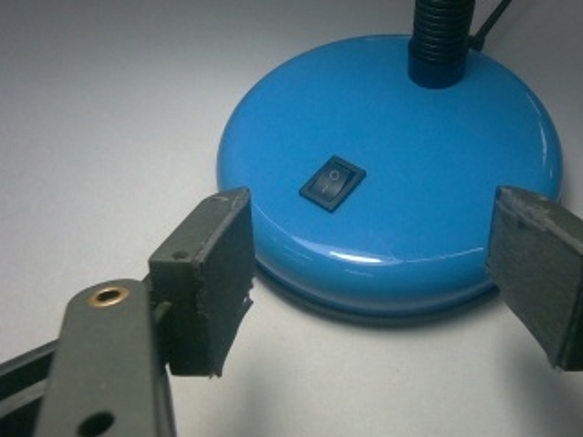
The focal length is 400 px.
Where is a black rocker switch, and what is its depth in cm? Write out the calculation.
Position in the image: (332, 182)
Edge pixels: (313, 203), (352, 164)
Size in the image = √((352 − 313)² + (203 − 164)²) = 55 px
Actual size ≈ 2.1 cm
Distance from the camera = focal length × actual size ÷ size in the image = 400 × 2.1 ÷ 55 = 15.3 cm
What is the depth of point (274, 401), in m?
0.128
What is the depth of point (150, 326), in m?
0.060
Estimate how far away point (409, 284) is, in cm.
12.7
